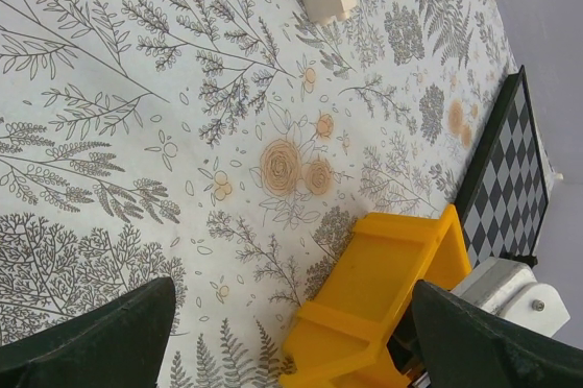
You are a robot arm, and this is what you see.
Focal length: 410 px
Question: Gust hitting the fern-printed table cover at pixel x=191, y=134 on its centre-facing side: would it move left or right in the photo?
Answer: Left

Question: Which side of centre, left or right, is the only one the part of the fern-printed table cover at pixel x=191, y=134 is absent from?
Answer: Right

